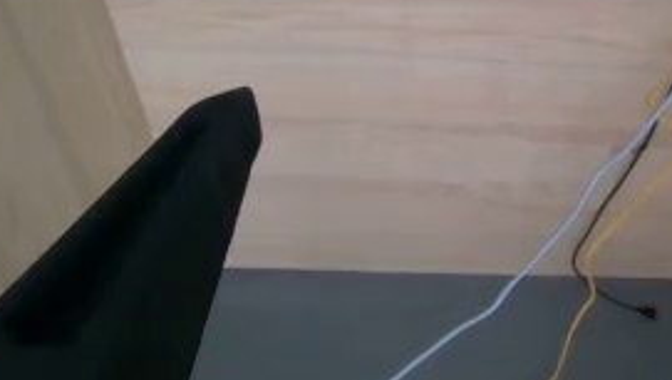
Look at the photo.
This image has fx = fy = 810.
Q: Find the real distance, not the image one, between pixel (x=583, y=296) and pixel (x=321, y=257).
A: about 0.403 m
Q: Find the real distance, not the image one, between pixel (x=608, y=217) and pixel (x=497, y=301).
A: about 0.216 m
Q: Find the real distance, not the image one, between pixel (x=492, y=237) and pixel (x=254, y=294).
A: about 0.362 m
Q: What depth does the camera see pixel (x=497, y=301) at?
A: about 1.214 m
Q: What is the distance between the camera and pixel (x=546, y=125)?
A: about 1.002 m
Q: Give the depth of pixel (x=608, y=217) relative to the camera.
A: about 1.111 m
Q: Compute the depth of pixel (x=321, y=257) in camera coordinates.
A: about 1.292 m
